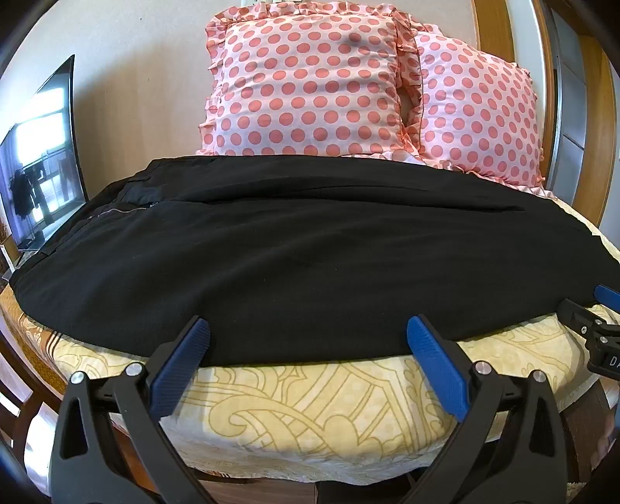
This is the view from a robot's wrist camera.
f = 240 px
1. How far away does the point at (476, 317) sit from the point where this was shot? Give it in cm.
Roughly 11.4 cm.
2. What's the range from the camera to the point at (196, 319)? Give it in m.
Roughly 0.103 m.
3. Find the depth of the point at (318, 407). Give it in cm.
Roughly 8.4 cm.
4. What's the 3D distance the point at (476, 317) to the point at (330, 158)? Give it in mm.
Roughly 338 mm.
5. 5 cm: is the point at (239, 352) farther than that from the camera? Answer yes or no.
Yes.
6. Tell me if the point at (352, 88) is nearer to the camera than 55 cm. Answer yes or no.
Yes.
